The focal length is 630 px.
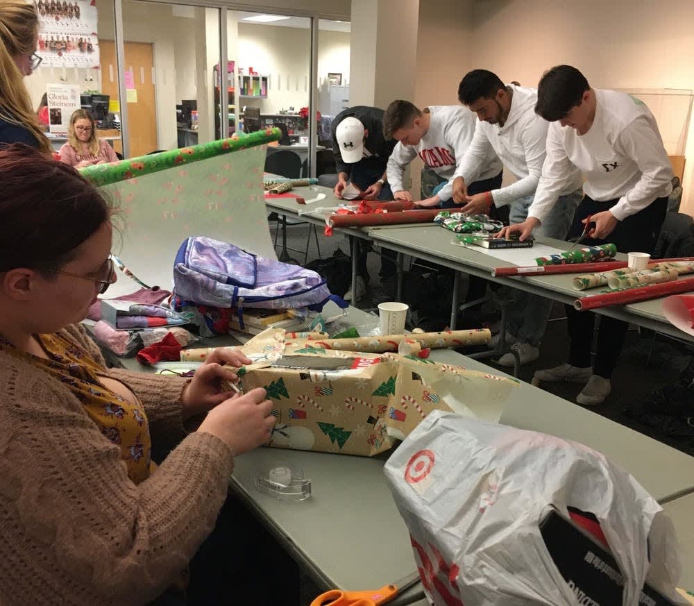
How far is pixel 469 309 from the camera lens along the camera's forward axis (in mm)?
3898

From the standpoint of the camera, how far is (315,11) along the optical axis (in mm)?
6930

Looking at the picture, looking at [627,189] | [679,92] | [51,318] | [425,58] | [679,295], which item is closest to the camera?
[51,318]

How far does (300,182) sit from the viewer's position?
4.68m

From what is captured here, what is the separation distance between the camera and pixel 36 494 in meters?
0.72

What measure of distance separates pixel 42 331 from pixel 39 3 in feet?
19.5

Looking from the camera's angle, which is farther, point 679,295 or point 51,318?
point 679,295

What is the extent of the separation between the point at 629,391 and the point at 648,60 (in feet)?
12.7

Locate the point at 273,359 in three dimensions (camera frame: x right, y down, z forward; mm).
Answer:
(-147, 112, 1257)

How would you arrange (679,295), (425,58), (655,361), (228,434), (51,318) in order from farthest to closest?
(425,58) → (655,361) → (679,295) → (228,434) → (51,318)

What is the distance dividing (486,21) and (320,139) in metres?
2.35

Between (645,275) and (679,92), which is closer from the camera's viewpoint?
(645,275)

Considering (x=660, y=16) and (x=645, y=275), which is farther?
(x=660, y=16)

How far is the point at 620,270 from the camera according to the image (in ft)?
7.19

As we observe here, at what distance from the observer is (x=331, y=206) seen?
12.7 ft

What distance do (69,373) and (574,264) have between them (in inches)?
77.2

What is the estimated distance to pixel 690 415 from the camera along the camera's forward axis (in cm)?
272

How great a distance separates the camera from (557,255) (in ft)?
8.24

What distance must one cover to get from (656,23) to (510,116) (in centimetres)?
332

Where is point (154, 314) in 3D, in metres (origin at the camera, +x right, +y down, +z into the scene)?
(-0.54, 0.03, 1.79)

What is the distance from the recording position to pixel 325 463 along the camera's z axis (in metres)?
1.19

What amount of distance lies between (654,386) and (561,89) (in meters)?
1.60

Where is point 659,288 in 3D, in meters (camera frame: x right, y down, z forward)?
(1.02, -0.05, 2.07)
